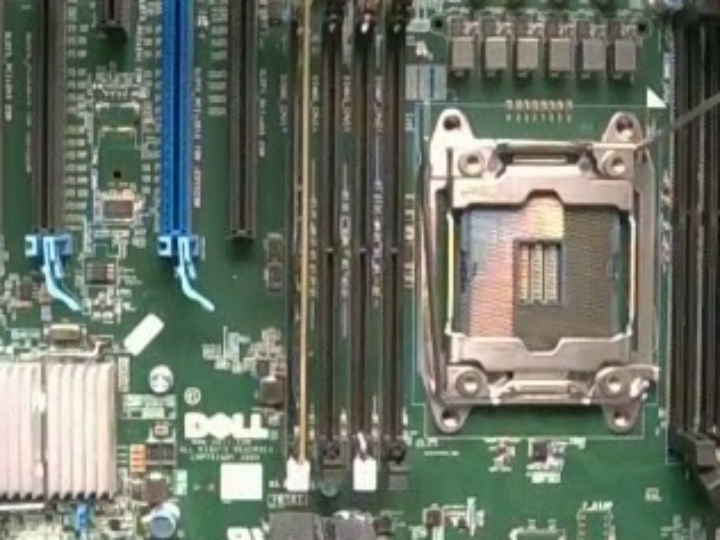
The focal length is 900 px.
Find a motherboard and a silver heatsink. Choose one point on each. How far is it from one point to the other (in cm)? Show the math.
Motherboard: pixel (326, 231), depth ≈ 29.2 cm
Silver heatsink: pixel (42, 415), depth ≈ 28.5 cm
Difference in the image plane ≈ 10.8 cm
Depth difference = 29.2 - 28.5 = 0.7 cm
Straight-line distance = √(difference in the image plane² + depth difference²) = √(10.8² + 0.7²) = 10.8 cm
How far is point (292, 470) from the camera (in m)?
0.285
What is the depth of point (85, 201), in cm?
29.2
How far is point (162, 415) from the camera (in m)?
0.293
